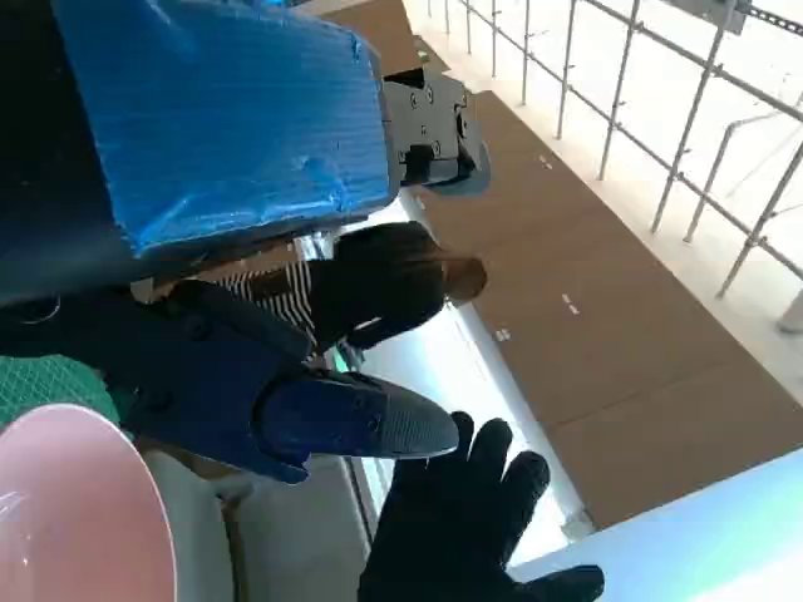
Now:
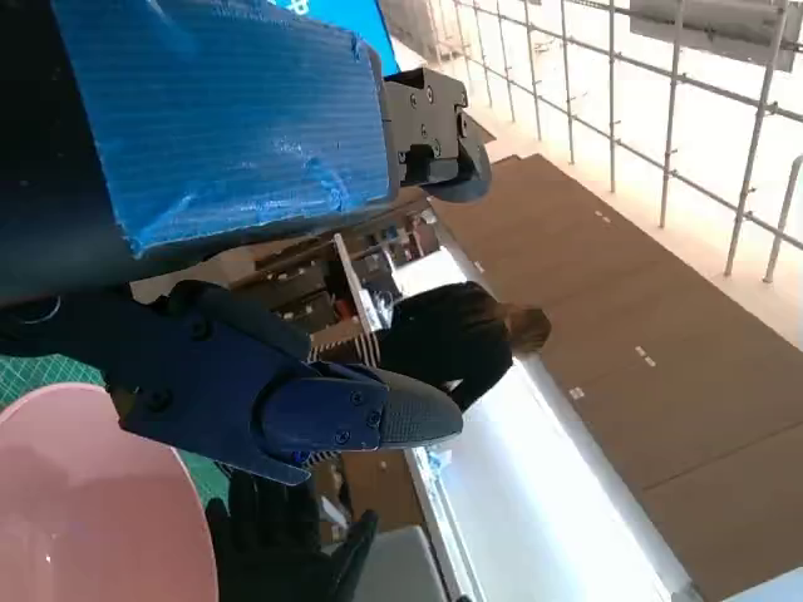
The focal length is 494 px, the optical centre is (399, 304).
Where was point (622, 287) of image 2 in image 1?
[557, 236]
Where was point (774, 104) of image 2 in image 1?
[720, 67]
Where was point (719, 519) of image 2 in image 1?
[615, 455]
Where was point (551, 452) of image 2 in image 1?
[473, 388]
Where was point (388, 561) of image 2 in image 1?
[309, 486]
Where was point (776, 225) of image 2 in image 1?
[702, 187]
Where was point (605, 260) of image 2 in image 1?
[543, 207]
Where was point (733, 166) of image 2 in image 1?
[673, 125]
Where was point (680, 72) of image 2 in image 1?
[638, 20]
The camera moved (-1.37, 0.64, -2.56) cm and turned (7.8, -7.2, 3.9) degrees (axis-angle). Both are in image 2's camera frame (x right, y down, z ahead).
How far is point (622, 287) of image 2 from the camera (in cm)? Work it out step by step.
In image 1: (557, 236)
Lens distortion: small
Corrected for the turn = (557, 236) rotated by (-7.8, 7.2, -3.9) degrees = (623, 289)
Disparity in y = 289 - 287 = 2 px, too small to triangulate
Estimated depth ~ 248.3 cm
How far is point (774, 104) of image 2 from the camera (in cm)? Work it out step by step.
In image 1: (720, 67)
Lens distortion: small
Corrected for the turn = (720, 67) rotated by (-7.8, 7.2, -3.9) degrees = (777, 104)
Disparity in x = 777 - 774 = 3 px, too small to triangulate
Estimated depth ~ 241.2 cm
